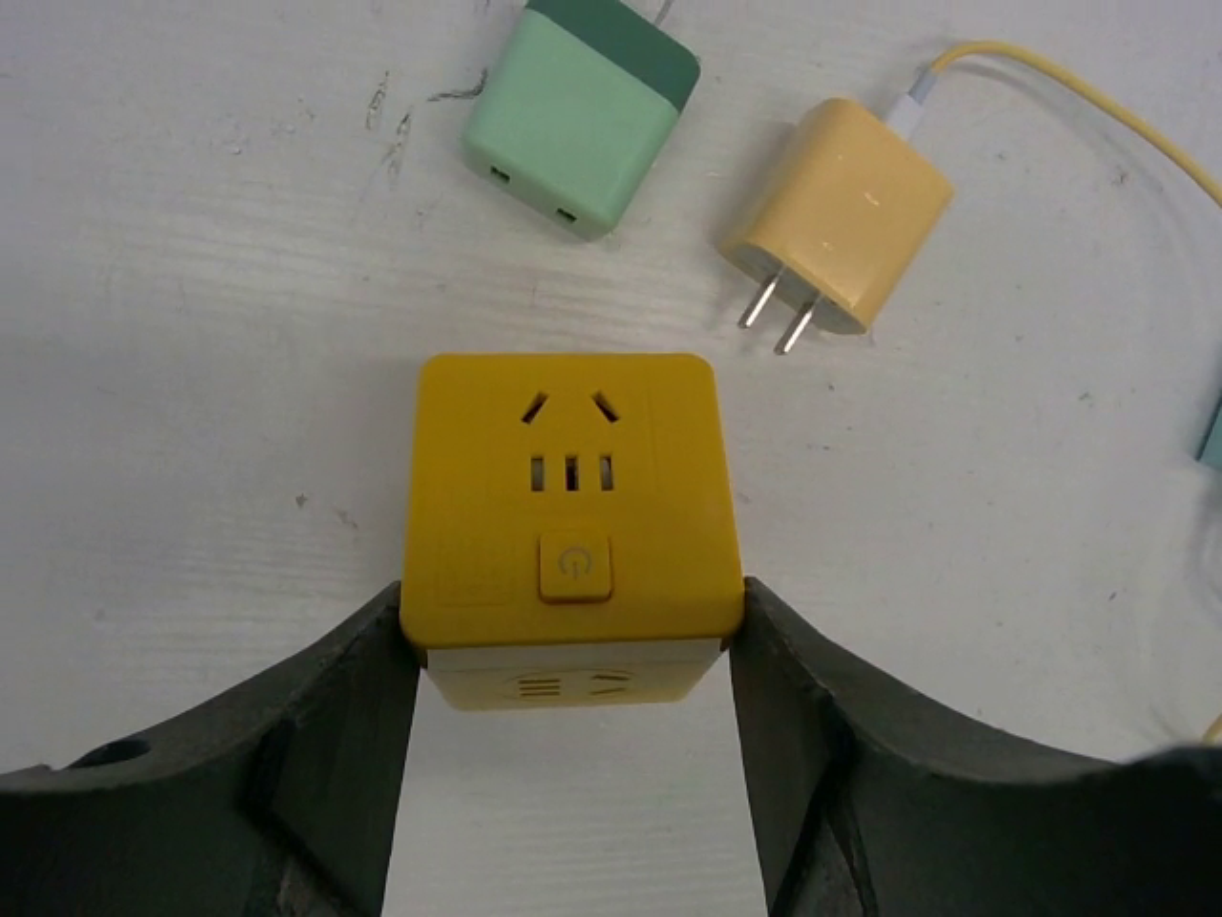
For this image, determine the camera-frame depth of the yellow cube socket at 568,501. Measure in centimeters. The distance from the camera to the yellow cube socket at 568,501 is 13.1 cm.
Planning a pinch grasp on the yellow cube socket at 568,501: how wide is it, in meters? The width across the yellow cube socket at 568,501 works out to 0.057 m.
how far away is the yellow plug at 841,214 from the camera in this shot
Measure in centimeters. Relative to the camera, the yellow plug at 841,214 sits at a depth of 18.0 cm.
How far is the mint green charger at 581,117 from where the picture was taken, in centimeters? The camera sees the mint green charger at 581,117 at a depth of 16.4 cm.
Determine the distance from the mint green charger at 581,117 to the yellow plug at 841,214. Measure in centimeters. distance from the mint green charger at 581,117 to the yellow plug at 841,214 is roughly 6.6 cm
